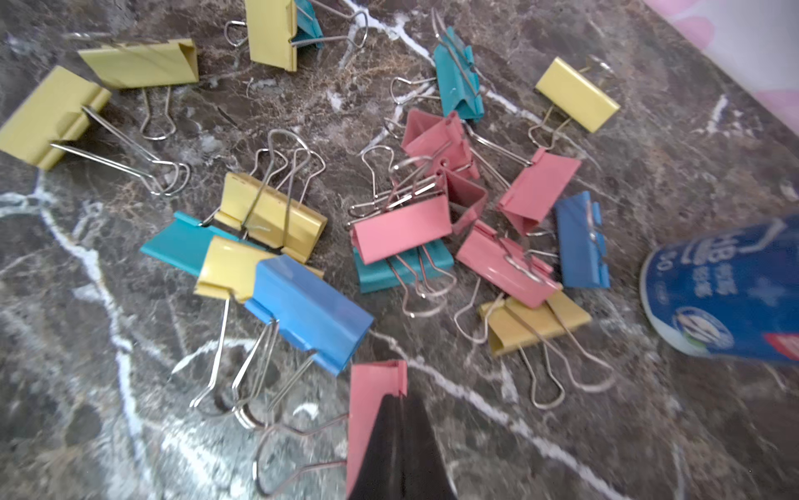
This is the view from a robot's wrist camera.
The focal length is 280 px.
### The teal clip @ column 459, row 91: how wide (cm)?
2.6 cm

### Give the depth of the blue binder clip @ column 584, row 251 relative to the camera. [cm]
16.0 cm

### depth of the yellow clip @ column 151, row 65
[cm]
16.1 cm

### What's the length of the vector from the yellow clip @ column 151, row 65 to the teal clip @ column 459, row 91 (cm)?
18.1 cm

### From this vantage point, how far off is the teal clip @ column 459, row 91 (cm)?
17.3 cm

